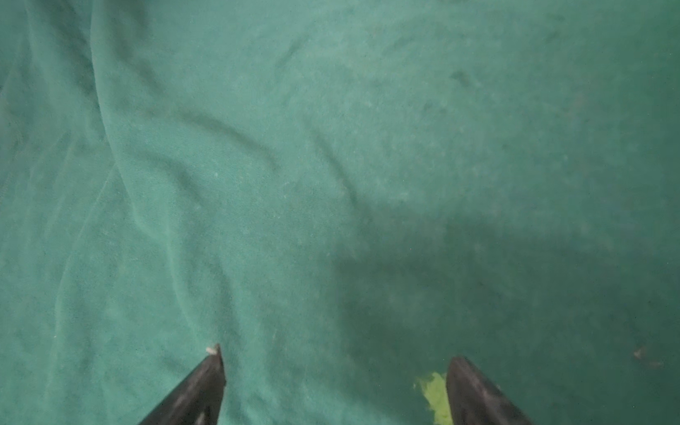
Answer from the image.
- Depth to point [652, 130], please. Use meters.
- 0.132 meters
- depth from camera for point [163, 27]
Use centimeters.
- 23.8 centimeters
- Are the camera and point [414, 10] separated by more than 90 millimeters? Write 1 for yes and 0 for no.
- 1
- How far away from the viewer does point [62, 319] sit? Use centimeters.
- 18.9 centimeters
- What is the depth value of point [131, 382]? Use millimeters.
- 165 millimeters
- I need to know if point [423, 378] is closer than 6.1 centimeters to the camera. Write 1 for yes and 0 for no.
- 0
